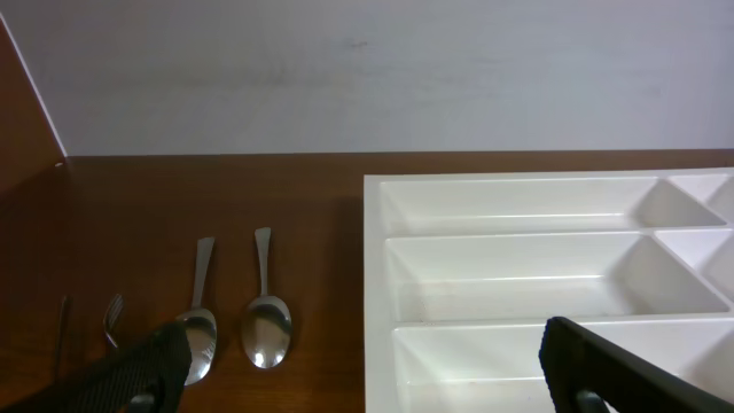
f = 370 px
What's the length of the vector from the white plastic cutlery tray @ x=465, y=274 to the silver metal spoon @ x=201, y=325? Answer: 237 mm
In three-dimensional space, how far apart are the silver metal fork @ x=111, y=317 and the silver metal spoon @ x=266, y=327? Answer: 148 mm
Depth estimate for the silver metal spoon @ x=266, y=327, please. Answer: 297 mm
